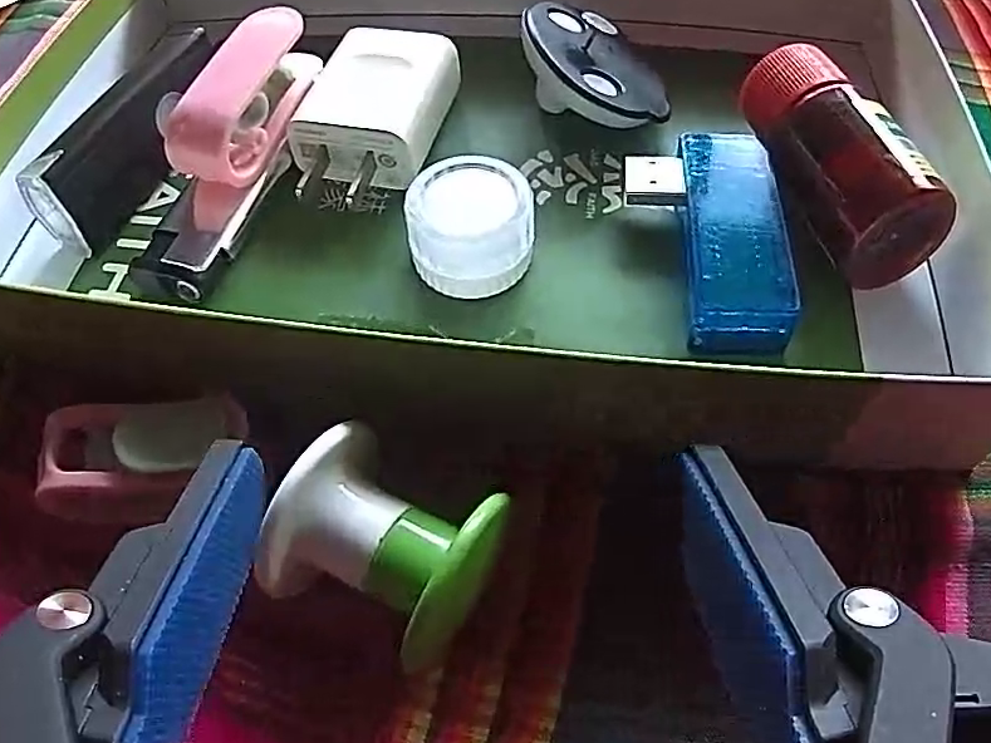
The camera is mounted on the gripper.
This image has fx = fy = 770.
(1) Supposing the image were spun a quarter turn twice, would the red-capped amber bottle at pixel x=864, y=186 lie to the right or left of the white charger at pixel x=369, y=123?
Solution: left
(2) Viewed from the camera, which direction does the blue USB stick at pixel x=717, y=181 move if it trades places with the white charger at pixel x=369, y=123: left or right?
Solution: left
